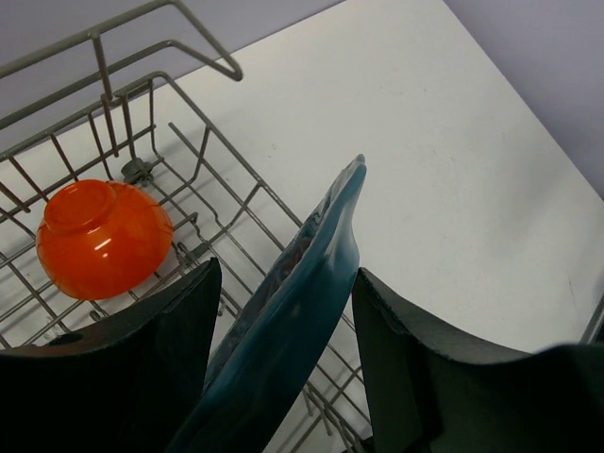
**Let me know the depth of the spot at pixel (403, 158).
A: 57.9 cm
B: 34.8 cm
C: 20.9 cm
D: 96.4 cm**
A

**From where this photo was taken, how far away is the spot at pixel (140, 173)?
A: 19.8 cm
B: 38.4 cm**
B

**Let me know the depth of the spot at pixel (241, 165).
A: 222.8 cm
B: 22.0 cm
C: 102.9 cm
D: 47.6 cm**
D

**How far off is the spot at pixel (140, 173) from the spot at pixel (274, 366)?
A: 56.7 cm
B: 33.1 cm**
B

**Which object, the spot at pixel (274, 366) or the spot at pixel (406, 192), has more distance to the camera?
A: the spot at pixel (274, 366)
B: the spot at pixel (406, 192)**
B

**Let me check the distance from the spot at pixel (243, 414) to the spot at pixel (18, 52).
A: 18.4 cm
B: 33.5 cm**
B

